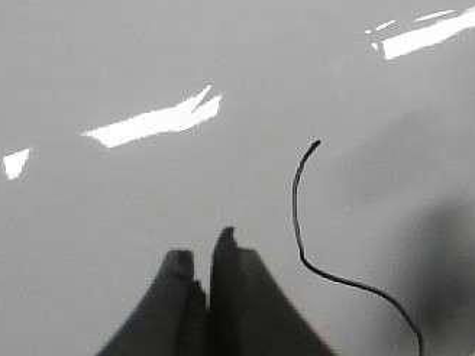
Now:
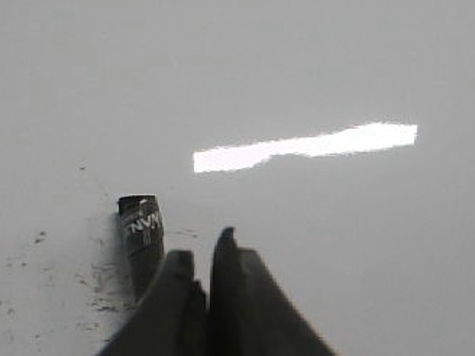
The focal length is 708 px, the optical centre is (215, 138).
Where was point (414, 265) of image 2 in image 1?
[162, 221]
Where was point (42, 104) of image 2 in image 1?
out of view
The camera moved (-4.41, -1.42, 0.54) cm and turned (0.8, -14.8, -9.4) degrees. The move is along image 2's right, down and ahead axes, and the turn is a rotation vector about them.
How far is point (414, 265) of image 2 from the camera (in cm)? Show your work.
Same point in image 1: (162, 221)
Lens distortion: small
Corrected for the turn = (162, 221) rotated by (-0.8, 14.8, 9.4) degrees = (332, 237)
Disparity in x = 332 - 414 = -82 px
Pixels from centre = 332 - 215 = 117 px
Depth = (focal length * move right - pixels from centre * move ahead) / disparity = (708 * (-4.41) - 117 * 0.54) / (-82) = (-3122.28 - 63.18) / (-82) = -3185.46 / (-82) = 38.8 cm
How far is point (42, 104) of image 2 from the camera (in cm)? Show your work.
Same point in image 1: out of view, so can't triangulate
Depth ≈ 37.7 cm
